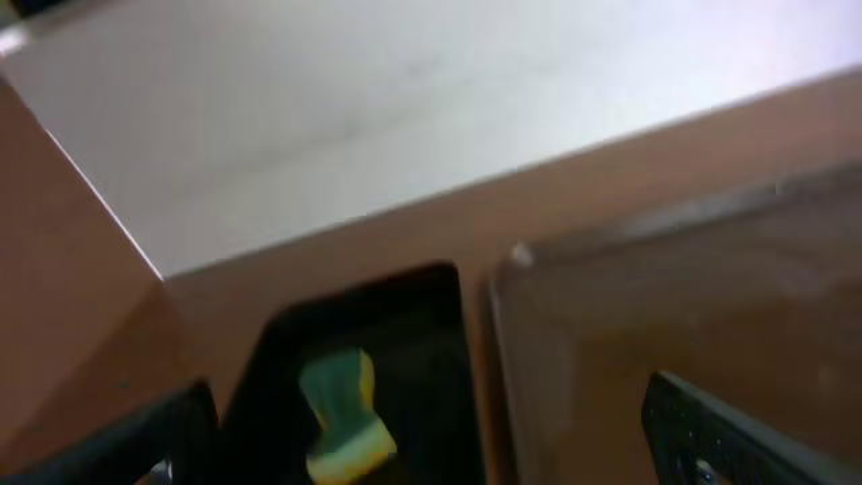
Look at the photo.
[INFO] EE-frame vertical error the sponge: 200 millimetres down
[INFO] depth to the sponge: 315 millimetres
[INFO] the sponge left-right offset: 56 millimetres to the left
